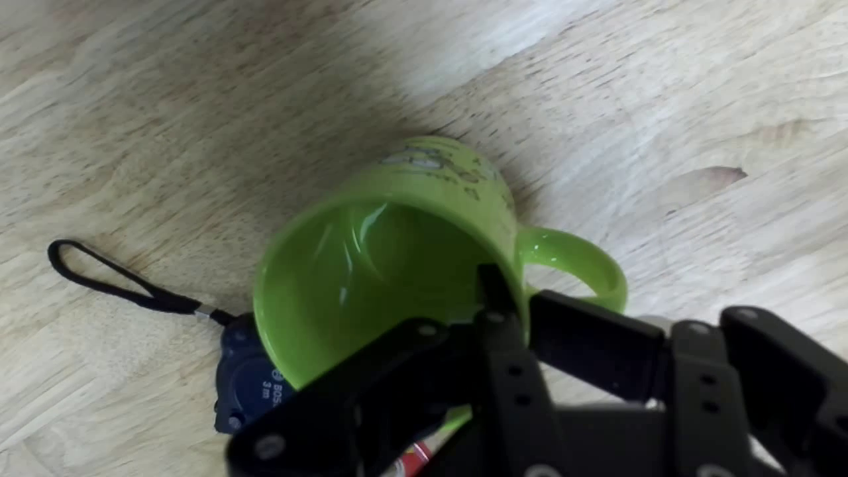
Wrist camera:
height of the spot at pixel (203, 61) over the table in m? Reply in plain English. Its height is 0.000 m.
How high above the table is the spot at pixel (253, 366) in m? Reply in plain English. It's 0.033 m up.
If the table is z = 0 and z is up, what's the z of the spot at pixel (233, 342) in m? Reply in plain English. It's 0.029 m up.
